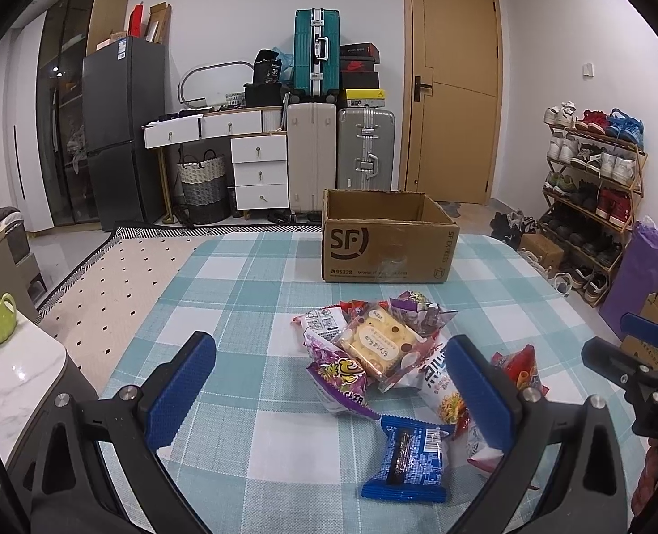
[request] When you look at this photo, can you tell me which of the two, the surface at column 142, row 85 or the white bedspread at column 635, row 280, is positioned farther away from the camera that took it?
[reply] This image doesn't seem to have a white bedspread in it.
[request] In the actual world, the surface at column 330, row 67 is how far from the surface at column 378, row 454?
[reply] 2.13 m
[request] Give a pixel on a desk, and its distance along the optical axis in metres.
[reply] column 231, row 287, 0.51 m
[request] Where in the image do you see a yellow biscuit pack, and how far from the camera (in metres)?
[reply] column 380, row 343, 0.32 m
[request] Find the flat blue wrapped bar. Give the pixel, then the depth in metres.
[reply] column 407, row 459, 0.22 m
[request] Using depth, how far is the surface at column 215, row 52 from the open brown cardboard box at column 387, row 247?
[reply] 2.54 m
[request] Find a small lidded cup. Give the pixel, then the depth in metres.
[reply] I can't tell, because I don't see any small lidded cup.
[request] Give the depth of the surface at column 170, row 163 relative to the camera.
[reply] 2.06 m
